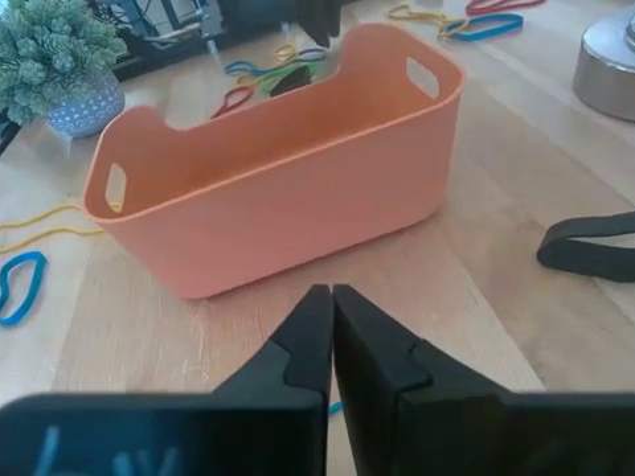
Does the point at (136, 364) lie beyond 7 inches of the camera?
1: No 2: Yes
2
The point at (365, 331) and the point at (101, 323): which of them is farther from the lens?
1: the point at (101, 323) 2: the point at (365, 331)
1
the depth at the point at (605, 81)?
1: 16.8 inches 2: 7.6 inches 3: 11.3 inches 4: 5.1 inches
3
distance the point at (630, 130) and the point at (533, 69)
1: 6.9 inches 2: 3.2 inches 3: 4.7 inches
3
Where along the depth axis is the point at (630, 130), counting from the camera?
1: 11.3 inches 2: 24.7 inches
1
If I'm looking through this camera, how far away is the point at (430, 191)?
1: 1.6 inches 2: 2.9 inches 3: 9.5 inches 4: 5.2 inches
3
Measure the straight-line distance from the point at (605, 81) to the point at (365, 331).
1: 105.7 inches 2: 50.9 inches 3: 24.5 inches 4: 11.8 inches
4
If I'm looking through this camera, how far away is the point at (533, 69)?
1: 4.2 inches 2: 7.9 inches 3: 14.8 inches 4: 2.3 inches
3
